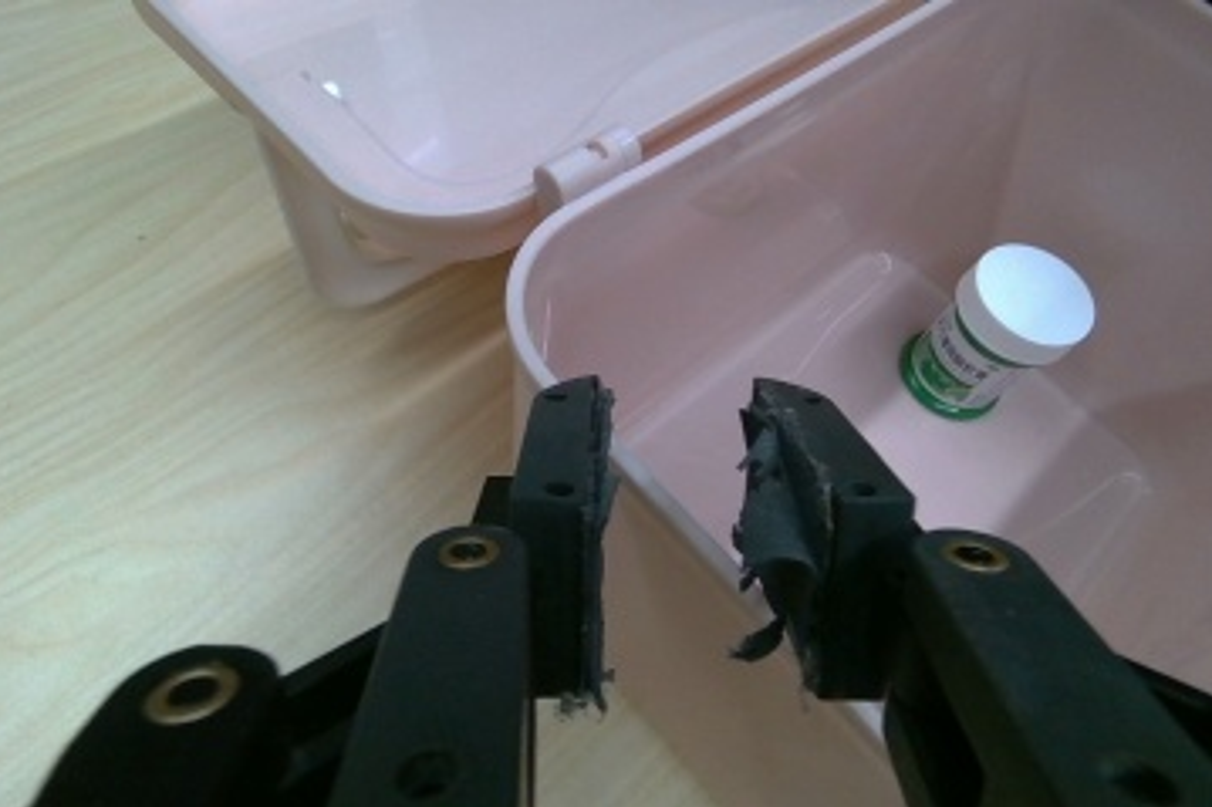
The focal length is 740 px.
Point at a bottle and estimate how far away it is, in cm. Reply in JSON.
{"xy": [1017, 315], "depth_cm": 22.9}
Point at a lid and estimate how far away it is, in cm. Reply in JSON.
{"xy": [427, 96], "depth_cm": 18.8}
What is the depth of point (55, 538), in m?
0.211
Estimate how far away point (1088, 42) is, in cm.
21.6
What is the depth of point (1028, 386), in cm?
28.8
